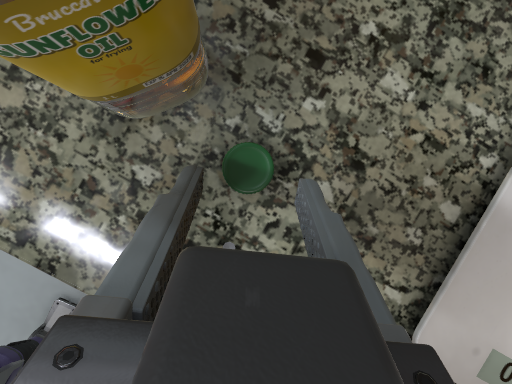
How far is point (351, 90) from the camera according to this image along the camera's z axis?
21.2 centimetres

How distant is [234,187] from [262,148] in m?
0.032

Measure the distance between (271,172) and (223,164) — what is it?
3.3 centimetres

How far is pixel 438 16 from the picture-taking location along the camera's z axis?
213 mm

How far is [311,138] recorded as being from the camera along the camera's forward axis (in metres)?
0.212

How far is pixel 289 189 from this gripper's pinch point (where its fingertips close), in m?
0.053

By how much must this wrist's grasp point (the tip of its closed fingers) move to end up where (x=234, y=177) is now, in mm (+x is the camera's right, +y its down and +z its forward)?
(-11, -6, 24)

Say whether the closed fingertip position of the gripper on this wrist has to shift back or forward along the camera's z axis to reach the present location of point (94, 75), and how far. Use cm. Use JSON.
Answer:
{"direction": "back", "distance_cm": 5.0}

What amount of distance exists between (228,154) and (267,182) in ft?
0.106

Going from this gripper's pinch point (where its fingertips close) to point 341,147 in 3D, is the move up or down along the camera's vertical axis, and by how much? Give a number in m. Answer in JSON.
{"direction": "up", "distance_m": 0.029}

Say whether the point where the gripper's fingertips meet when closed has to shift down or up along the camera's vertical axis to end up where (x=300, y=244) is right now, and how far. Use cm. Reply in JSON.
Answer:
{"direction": "down", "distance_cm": 4.4}

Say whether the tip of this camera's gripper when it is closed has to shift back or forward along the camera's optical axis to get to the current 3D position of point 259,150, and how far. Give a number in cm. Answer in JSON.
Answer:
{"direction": "forward", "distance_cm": 2.4}

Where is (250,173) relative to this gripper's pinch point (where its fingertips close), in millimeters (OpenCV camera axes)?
(0, -8, 25)

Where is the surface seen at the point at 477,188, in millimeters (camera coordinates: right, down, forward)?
(171, -3, 221)

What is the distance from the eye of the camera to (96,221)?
0.678 feet

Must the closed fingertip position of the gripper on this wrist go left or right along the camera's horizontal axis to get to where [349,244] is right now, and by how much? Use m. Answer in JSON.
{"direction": "right", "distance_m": 0.040}

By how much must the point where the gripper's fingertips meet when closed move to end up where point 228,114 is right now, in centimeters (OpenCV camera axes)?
(-1.7, -5.2, 3.9)

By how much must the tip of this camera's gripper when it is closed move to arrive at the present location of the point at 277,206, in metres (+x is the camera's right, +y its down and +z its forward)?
(0.019, 0.015, 0.045)

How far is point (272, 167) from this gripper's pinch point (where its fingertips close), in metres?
0.032

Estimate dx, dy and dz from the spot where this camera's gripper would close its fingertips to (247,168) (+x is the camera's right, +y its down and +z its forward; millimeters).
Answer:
(-2, -12, 24)
